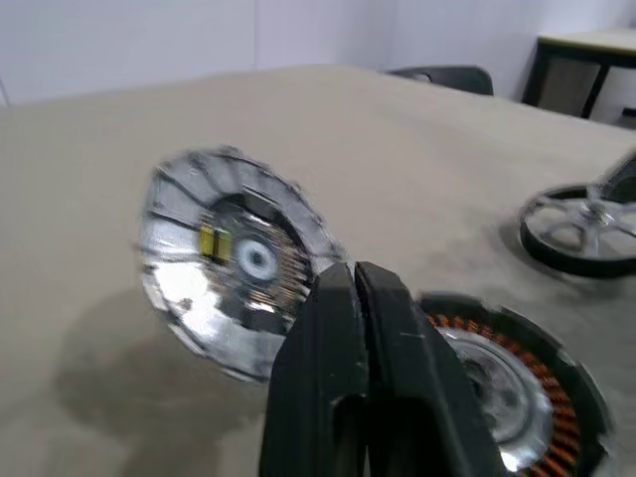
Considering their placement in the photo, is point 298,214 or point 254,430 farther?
point 298,214

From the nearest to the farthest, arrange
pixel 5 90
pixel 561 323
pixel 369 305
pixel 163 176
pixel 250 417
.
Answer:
pixel 369 305 → pixel 163 176 → pixel 250 417 → pixel 561 323 → pixel 5 90

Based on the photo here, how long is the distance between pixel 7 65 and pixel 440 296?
0.556 meters

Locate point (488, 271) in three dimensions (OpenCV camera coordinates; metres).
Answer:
(0.101, 0.019, 0.228)

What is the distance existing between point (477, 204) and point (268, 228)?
195 mm

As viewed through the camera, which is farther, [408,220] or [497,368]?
[408,220]

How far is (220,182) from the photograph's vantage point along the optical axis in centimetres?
14.7

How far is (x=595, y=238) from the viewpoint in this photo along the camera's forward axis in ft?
0.759

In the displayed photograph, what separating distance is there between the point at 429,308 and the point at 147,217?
123mm

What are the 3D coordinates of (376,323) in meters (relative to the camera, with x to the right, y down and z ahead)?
(0.010, 0.015, 0.069)

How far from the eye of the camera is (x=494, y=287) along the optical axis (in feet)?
0.711

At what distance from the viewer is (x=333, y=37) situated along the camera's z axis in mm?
805

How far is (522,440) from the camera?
124 millimetres

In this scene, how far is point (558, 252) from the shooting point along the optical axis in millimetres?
227

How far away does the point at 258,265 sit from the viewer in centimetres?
14.5

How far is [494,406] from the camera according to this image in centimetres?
13.4

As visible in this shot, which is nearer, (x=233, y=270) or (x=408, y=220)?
(x=233, y=270)

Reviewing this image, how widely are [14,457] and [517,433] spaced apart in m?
0.169

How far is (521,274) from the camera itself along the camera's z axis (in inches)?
8.98

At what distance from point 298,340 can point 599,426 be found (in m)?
0.123

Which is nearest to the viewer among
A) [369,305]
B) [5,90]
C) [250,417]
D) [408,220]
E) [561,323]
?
[369,305]

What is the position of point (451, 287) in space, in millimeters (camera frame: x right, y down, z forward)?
(75, 27, 216)

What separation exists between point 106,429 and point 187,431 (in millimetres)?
29
